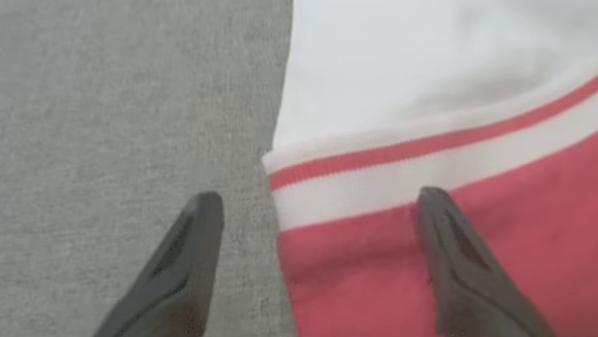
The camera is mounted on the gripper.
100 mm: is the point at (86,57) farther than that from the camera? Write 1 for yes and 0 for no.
1
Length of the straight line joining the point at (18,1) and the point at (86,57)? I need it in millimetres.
64 mm
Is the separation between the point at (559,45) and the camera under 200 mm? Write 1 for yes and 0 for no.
1
